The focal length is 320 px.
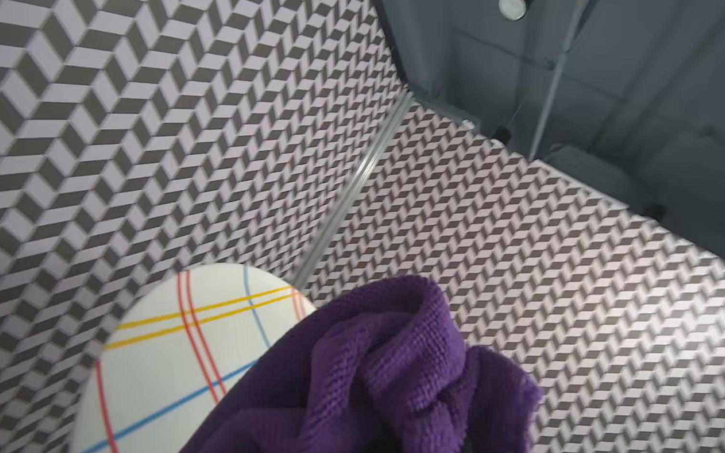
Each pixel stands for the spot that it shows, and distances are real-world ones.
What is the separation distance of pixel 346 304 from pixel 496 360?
45 millimetres

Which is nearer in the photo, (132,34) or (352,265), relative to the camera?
(132,34)

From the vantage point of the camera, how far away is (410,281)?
0.09 meters

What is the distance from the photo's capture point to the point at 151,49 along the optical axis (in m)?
0.39

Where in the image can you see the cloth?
[363, 405]

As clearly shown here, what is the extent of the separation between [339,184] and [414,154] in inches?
8.19

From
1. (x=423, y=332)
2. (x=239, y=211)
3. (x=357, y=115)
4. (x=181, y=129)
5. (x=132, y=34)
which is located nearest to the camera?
(x=423, y=332)

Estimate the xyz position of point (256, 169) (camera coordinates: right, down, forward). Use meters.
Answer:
(-0.188, -0.097, 0.606)

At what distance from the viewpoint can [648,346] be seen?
2.119 ft

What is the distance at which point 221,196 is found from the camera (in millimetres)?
575

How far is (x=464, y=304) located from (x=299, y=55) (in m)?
0.60

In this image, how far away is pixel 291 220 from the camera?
770mm

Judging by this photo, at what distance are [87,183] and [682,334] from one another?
1.06m

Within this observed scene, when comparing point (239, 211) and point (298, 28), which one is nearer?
point (298, 28)

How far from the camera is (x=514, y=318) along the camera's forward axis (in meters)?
0.72

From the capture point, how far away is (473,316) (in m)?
0.75

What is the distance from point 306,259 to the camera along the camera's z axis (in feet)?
2.85

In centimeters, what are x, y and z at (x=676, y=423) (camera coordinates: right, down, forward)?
(65.5, 38.5, 62.0)
